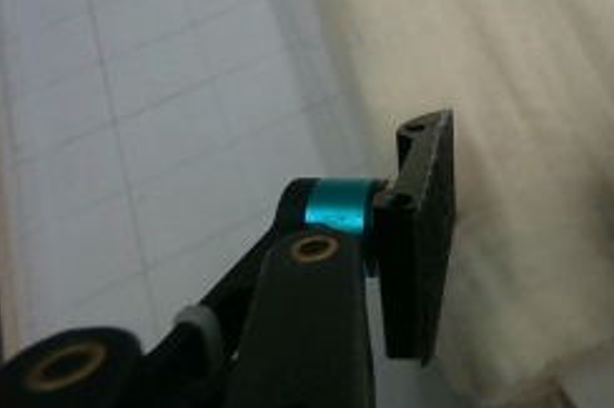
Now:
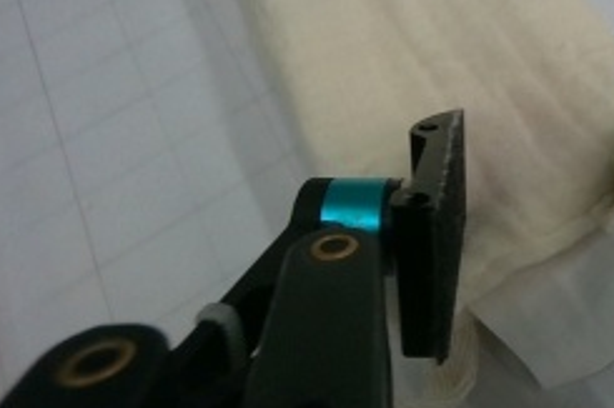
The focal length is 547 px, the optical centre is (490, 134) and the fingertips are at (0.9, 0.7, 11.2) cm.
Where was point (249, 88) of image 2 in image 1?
[319, 87]
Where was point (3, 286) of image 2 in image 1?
[43, 275]
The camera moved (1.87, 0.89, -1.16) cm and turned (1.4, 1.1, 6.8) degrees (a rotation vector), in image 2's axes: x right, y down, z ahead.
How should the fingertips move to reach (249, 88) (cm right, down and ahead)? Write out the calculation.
Same point in image 1: (319, 87)
Lens distortion: small
Without the rotation = (319, 87) rotated by (-1.4, -1.1, -6.8) degrees = (304, 121)
Disparity in x = 304 - 249 = 55 px
Pixels from centre = 304 - 490 = -186 px
Depth = (focal length * move right - pixels from centre * move ahead) / disparity = (547 * 1.87 - (-186) * (-1.16)) / 55 = (1022.89 - 215.76) / 55 = 807.13 / 55 = 14.7 cm
Right of the camera = (x - centre x) * depth / focal length = (249 - 490) * 14.7 / 547 = -6.5 cm
Down from the camera = (y - centre y) * depth / focal length = (88 - 134) * 14.7 / 547 = -1.2 cm
From the fingertips = (right, down, depth) - fingertips = (-6.5, -1.2, 14.7) - (0.9, 0.7, 11.2) = (-7.4, -1.9, 3.5) cm
Would the fingertips close on that exact spot? no
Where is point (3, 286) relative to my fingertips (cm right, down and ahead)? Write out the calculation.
Same point in image 1: (43, 275)
Lens distortion: small
Without the rotation = (43, 275) rotated by (-1.4, -1.1, -6.8) degrees = (43, 346)
Disparity in y = 346 - 286 = 60 px
Pixels from centre = 346 - 134 = 212 px
Depth = (focal length * move down - pixels from centre * move ahead) / disparity = (547 * 0.89 - 212 * (-1.16)) / 60 = (486.83 - (-245.92)) / 60 = 732.75 / 60 = 12.2 cm
Right of the camera = (x - centre x) * depth / focal length = (3 - 490) * 12.2 / 547 = -10.9 cm
Down from the camera = (y - centre y) * depth / focal length = (286 - 134) * 12.2 / 547 = 3.4 cm
From the fingertips = (right, down, depth) - fingertips = (-10.9, 3.4, 12.2) - (0.9, 0.7, 11.2) = (-11.8, 2.7, 1.0) cm
Would the fingertips close on that exact spot? no
